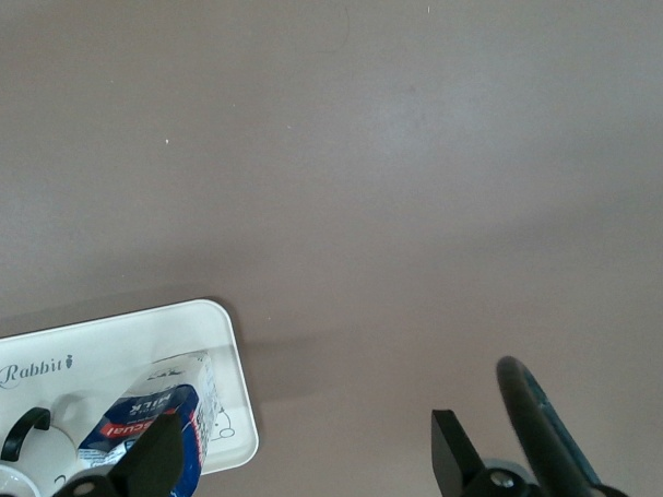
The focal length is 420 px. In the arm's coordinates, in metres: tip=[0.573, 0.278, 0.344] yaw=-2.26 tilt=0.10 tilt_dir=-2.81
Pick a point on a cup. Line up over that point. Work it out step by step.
Cup: pixel (27, 466)
Going straight down, the gripper lands at: (296, 265)
Gap right in the image ≈ -0.283 m
Gap up in the image ≈ -0.187 m
Image right, in the arm's axes = (cos(yaw), sin(yaw)) = (cos(-2.26), sin(-2.26)) = (-0.636, -0.772)
Image up, in the arm's axes = (-sin(yaw), cos(yaw)) = (0.772, -0.636)
Move = gap right · image right + gap up · image up = -0.283 · (-0.636, -0.772) + (-0.187) · (0.772, -0.636) = (0.036, 0.337) m
New position = tip + move = (0.573, 0.278) + (0.036, 0.337) = (0.609, 0.615) m
Distance to move = √(0.036² + 0.337²) = 0.339 m
Lined up already (within 0.02 m)? 0.339 ≥ 0.02, so no
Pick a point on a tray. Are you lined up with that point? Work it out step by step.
Tray: pixel (71, 370)
Going straight down, the gripper lands at: (296, 265)
Gap right in the image ≈ -0.268 m
Gap up in the image ≈ -0.116 m
Image right, in the arm's axes = (cos(yaw), sin(yaw)) = (cos(-2.26), sin(-2.26)) = (-0.636, -0.772)
Image up, in the arm's axes = (-sin(yaw), cos(yaw)) = (0.772, -0.636)
Move = gap right · image right + gap up · image up = -0.268 · (-0.636, -0.772) + (-0.116) · (0.772, -0.636) = (0.081, 0.281) m
New position = tip + move = (0.573, 0.278) + (0.081, 0.281) = (0.654, 0.559) m
Distance to move = √(0.081² + 0.281²) = 0.292 m
Lined up (within 0.02 m)? 0.292 ≥ 0.02, so no
